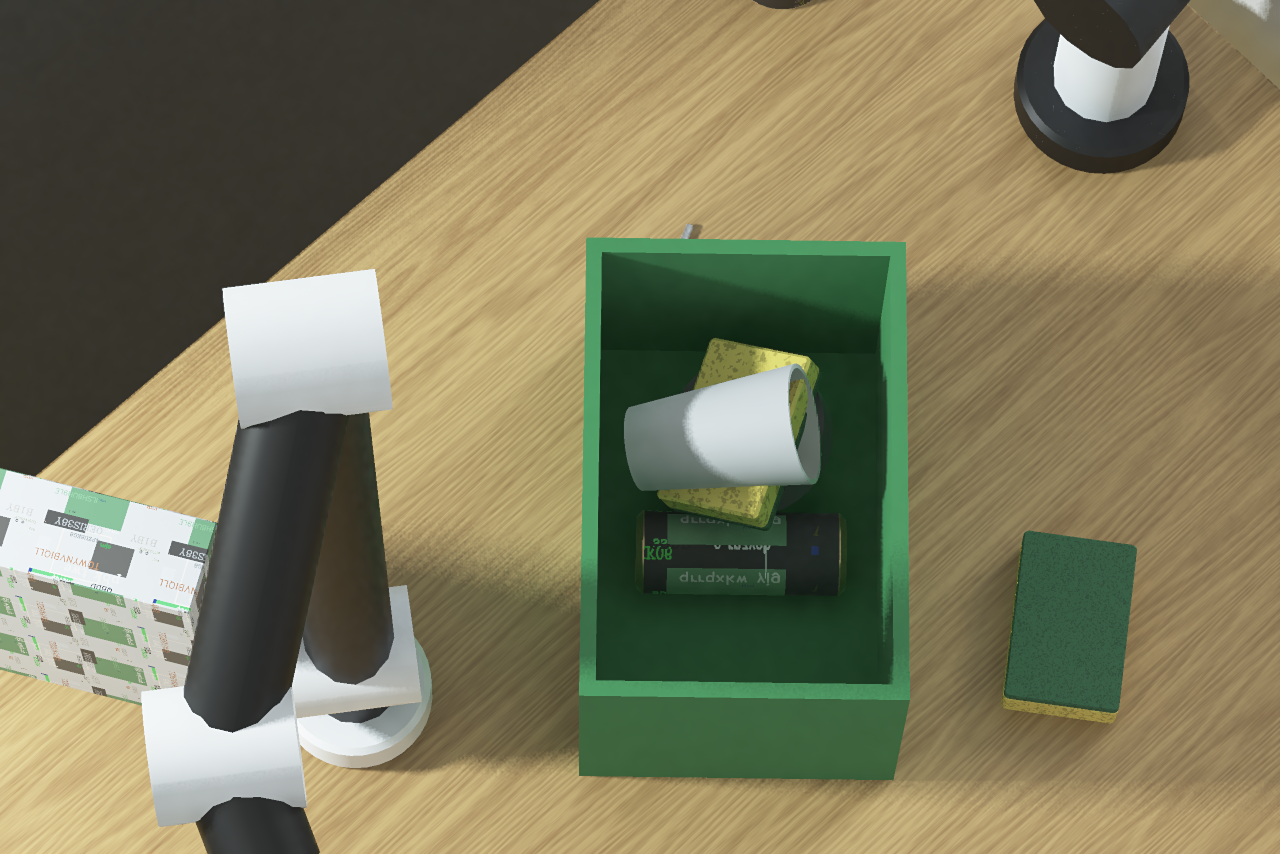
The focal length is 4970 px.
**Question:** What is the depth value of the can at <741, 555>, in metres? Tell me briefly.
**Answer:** The can at <741, 555> appears at a camera distance of 3.2 m.

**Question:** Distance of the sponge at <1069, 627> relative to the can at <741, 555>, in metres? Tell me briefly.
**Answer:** distance from the can at <741, 555> to the sponge at <1069, 627> is roughly 0.2 m

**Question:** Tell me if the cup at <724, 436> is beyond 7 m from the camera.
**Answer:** No

